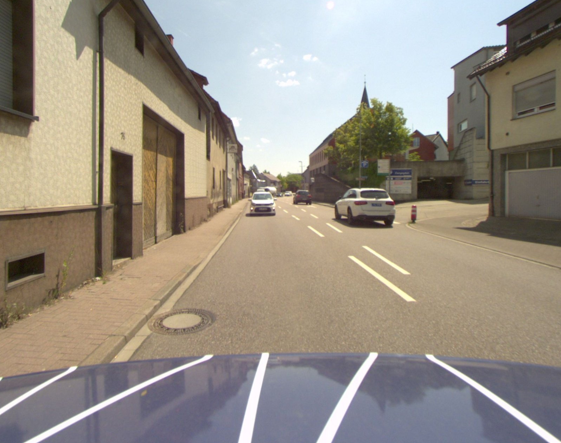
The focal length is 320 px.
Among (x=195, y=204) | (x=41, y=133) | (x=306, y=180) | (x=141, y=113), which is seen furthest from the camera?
(x=306, y=180)

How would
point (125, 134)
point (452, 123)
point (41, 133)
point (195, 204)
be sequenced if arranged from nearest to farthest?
point (41, 133) < point (125, 134) < point (195, 204) < point (452, 123)

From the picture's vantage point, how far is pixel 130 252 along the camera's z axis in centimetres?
648

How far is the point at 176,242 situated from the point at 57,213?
589 cm

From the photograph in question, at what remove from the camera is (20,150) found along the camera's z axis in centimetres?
343

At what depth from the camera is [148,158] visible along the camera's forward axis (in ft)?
26.7

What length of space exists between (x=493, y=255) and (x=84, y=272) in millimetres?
9736

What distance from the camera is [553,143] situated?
12539 mm

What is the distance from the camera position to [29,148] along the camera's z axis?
3555 millimetres

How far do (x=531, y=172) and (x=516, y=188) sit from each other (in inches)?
61.4

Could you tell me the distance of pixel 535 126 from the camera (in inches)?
518

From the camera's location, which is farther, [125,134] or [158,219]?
[158,219]

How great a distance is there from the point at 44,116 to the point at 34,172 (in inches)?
29.0

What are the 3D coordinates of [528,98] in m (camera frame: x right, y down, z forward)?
(10.35, -5.18, 13.57)

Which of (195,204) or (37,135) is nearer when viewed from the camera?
(37,135)

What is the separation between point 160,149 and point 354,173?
32389mm

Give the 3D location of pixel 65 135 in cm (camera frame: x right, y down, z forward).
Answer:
(-299, -119, 421)

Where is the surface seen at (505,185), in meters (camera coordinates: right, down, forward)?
(10.30, -1.72, 15.16)

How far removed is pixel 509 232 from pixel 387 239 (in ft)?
16.4

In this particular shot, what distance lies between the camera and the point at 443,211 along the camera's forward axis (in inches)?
872

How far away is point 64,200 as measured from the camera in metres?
4.25

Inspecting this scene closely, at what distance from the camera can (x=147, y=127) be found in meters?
7.90

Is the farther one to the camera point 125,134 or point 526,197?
point 526,197
